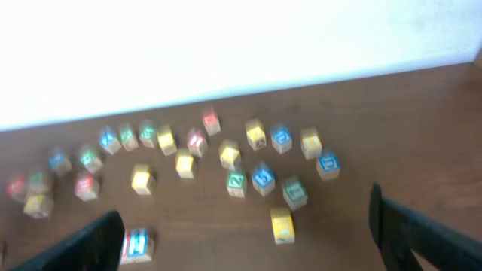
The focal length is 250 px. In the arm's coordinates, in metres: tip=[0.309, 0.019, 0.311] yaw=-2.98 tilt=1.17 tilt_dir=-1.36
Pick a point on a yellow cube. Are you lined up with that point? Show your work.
Yellow cube: pixel (283, 229)
Spot straight below the gripper: below the picture
Error right in the picture ≈ 0.031 m
Error up in the picture ≈ 0.104 m
Picture right, in the arm's axes = (cos(yaw), sin(yaw)) = (cos(-2.98), sin(-2.98)) = (-0.987, -0.161)
Picture up, in the arm's axes = (-sin(yaw), cos(yaw)) = (0.161, -0.987)
Move = error right × picture right + error up × picture up = 0.031 × (-0.987, -0.161) + 0.104 × (0.161, -0.987) = (-0.014, -0.108) m
New position = tip + move = (0.309, 0.019) + (-0.014, -0.108) = (0.295, -0.089) m
Length of the move = √((-0.014)² + (-0.108)²) = 0.109 m
Lined up (within 0.02 m)? 0.109 ≥ 0.02, so no
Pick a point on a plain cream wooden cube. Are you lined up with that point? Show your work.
Plain cream wooden cube: pixel (143, 180)
Spot straight below the gripper: below the picture
Error right in the picture ≈ -0.219 m
Error up in the picture ≈ 0.206 m
Picture right, in the arm's axes = (cos(yaw), sin(yaw)) = (cos(-2.98), sin(-2.98)) = (-0.987, -0.161)
Picture up, in the arm's axes = (-sin(yaw), cos(yaw)) = (0.161, -0.987)
Move = error right × picture right + error up × picture up = -0.219 × (-0.987, -0.161) + 0.206 × (0.161, -0.987) = (0.249, -0.168) m
New position = tip + move = (0.309, 0.019) + (0.249, -0.168) = (0.558, -0.149) m
Length of the move = √(0.249² + (-0.168)²) = 0.300 m
Lined up (within 0.02 m)? 0.300 ≥ 0.02, so no
